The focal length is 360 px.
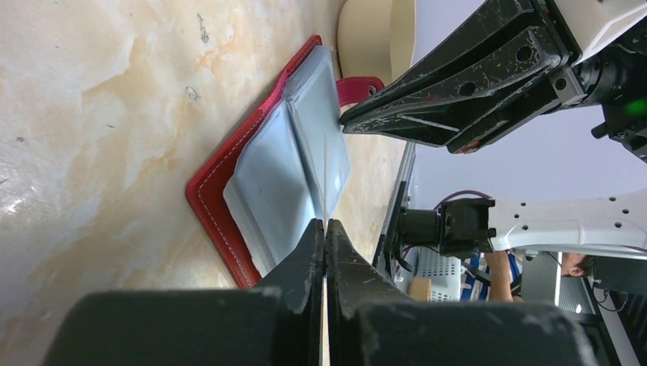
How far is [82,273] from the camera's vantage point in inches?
3.68

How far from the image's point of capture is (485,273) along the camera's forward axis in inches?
64.07

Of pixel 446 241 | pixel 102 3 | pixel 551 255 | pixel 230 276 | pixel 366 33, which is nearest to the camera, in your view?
pixel 102 3

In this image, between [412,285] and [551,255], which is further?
[551,255]

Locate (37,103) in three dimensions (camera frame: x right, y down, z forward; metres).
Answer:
(-0.066, -0.018, 0.082)

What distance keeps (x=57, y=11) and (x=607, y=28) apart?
219 millimetres

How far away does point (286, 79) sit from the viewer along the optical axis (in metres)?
0.20

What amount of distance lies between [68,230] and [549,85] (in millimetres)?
225

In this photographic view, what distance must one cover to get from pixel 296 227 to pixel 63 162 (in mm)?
124

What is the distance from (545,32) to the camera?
0.18m

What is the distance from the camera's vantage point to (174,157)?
0.12 m

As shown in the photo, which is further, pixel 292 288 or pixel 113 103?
pixel 113 103

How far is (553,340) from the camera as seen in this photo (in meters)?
0.03

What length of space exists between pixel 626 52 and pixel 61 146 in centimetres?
30.2

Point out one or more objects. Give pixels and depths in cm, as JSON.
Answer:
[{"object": "beige tray", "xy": [374, 24], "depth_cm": 26.3}]

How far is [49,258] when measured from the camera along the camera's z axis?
8.6 centimetres

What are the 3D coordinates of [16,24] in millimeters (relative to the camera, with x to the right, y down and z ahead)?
(-67, -35, 77)

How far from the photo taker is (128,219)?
0.350 ft
